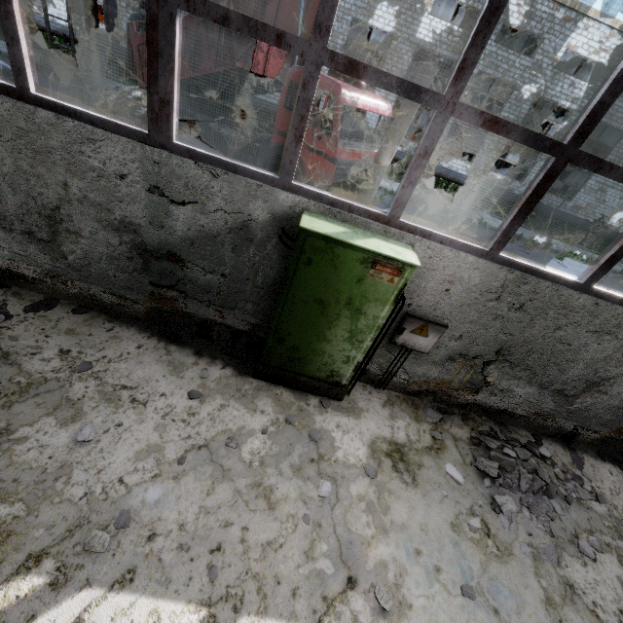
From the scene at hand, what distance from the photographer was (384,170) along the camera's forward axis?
8.34 m

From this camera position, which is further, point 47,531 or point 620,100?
point 620,100

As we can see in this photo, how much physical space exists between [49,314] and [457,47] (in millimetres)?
26814

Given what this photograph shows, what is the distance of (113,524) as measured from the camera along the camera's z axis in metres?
2.90

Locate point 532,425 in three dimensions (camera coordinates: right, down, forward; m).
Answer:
(3.94, 2.03, 5.54)

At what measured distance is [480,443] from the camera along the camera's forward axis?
4.89 metres

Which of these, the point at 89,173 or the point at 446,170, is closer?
the point at 89,173

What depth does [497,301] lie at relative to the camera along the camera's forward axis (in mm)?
4074

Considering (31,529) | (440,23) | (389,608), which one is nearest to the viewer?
(31,529)

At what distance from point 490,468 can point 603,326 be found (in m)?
2.48

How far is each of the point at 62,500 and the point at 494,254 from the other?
5221mm

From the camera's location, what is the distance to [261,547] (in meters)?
3.10

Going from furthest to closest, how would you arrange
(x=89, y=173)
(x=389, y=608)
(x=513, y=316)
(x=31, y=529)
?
(x=513, y=316) > (x=89, y=173) > (x=389, y=608) > (x=31, y=529)

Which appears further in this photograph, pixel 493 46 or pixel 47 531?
pixel 493 46

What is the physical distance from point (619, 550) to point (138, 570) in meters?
6.03

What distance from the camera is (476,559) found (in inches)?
143

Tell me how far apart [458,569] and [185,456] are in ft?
10.9

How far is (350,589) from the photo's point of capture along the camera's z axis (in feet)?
10.0

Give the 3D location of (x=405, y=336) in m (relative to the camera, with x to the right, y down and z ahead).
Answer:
(1.35, 0.36, 4.48)

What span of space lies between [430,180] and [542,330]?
2171 centimetres

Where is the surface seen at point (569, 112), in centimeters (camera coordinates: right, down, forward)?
(1814, -1397, 2186)

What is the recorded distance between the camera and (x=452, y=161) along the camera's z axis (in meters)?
24.2

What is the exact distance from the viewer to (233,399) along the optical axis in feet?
14.0
